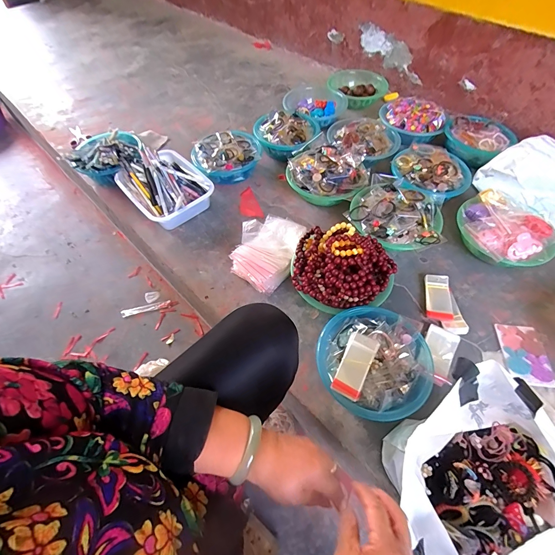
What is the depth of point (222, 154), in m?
0.952
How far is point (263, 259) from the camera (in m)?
0.789
